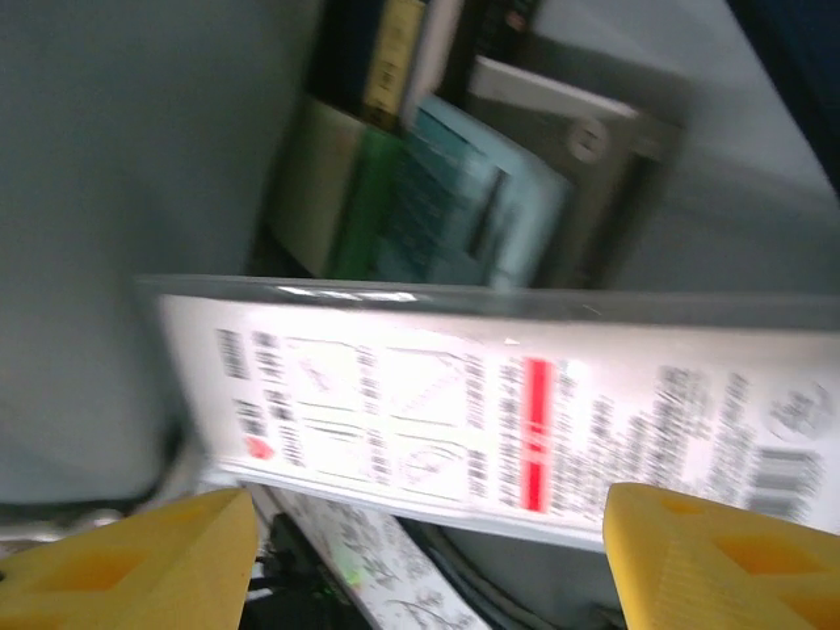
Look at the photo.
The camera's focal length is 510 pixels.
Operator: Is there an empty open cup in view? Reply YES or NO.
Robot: NO
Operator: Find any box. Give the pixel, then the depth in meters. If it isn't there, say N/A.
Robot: (499, 414), 0.143 m
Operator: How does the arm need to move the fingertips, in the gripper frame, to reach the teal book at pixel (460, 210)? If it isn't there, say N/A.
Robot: right: 0.013 m, up: 0.026 m, forward: 0.119 m
